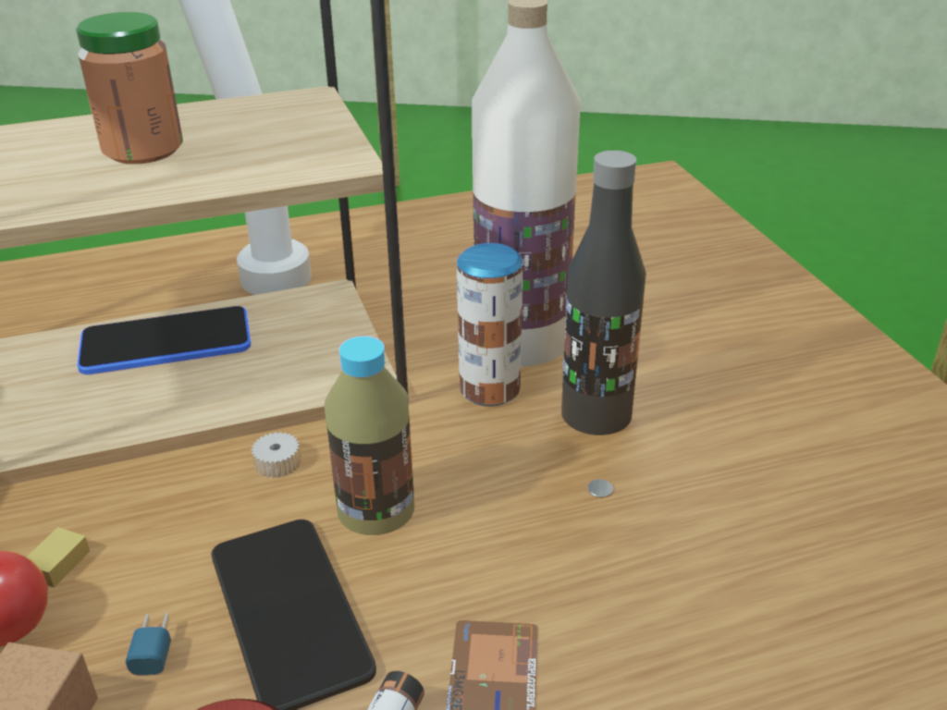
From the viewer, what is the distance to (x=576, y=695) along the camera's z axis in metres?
0.617

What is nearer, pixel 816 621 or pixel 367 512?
pixel 816 621

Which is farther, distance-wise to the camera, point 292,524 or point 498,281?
point 498,281

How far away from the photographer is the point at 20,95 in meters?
3.873

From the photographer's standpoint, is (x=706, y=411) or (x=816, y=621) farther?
(x=706, y=411)

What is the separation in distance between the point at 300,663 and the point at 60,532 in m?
0.217

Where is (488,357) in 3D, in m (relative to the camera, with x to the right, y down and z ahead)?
(0.013, 0.002, 0.826)

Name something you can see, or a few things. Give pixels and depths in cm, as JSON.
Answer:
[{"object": "block", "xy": [59, 555], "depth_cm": 69.9}, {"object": "phone", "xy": [291, 617], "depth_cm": 66.0}]

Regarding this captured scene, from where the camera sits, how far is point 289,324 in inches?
37.22

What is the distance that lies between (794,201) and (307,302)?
7.823 feet

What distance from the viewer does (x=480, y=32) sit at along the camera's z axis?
3.561 meters

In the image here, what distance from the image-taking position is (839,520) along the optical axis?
29.14 inches

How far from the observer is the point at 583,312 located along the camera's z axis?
2.514ft

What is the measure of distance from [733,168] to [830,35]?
61.6 centimetres

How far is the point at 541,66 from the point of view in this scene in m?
0.774

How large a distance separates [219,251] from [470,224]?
280mm

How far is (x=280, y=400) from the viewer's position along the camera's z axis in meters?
0.846

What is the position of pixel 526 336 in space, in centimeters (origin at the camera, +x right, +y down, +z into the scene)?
(4.7, -1.6, 89.0)
